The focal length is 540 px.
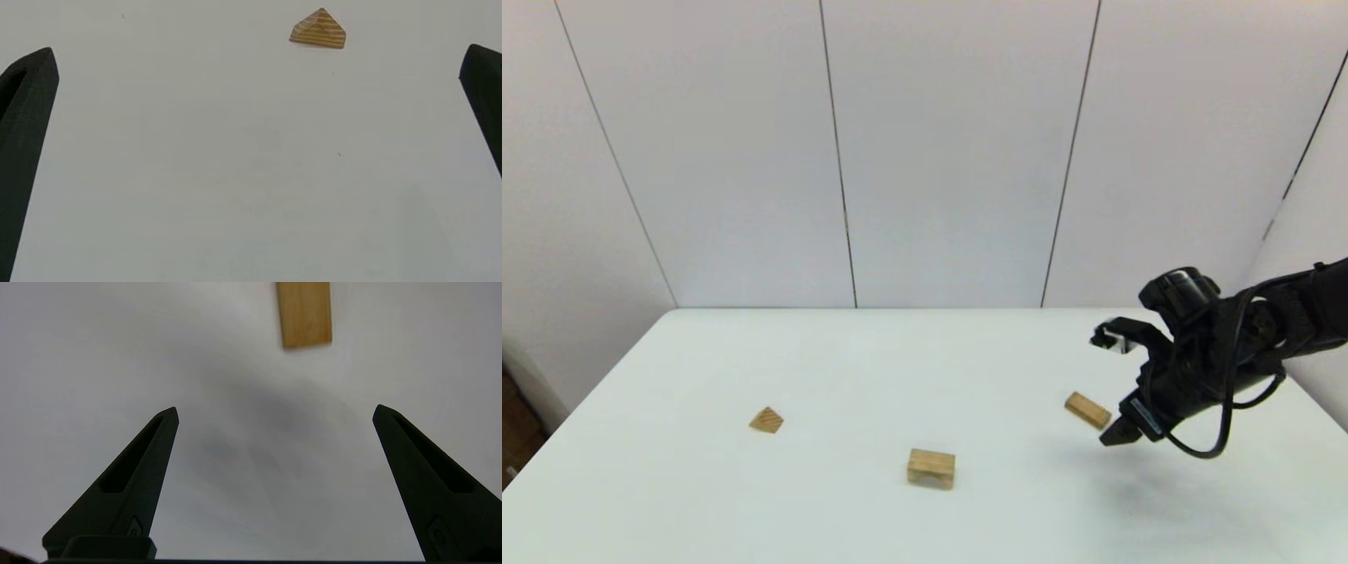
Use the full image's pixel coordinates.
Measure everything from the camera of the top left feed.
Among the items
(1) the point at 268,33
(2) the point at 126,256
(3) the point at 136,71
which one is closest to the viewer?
(2) the point at 126,256

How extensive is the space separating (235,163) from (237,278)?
3.47 inches

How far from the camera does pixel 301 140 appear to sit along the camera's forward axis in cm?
39.7

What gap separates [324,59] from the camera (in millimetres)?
460

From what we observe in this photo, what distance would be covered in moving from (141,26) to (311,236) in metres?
0.269

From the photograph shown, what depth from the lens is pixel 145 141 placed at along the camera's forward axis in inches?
15.57

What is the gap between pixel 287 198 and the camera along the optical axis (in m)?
0.360

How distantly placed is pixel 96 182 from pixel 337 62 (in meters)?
0.221

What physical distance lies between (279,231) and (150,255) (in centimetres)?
8.0

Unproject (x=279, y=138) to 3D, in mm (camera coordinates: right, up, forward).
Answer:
(20, 3, 398)

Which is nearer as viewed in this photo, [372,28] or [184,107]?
[184,107]

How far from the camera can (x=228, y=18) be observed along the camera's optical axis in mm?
504

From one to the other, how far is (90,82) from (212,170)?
0.476ft

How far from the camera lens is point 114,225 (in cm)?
34.6

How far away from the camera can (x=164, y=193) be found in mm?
363

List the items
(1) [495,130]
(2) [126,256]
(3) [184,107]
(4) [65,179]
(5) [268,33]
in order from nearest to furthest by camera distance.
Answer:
1. (1) [495,130]
2. (2) [126,256]
3. (4) [65,179]
4. (3) [184,107]
5. (5) [268,33]

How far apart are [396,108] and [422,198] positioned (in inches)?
3.35

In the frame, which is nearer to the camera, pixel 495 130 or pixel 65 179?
pixel 495 130

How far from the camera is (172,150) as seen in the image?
0.389m

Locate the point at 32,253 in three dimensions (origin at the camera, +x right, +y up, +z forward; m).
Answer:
(-0.134, -0.069, 0.331)

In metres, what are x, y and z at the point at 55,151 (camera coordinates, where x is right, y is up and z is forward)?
(-0.143, -0.008, 0.389)

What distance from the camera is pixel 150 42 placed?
480mm

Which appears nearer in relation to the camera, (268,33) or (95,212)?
(95,212)
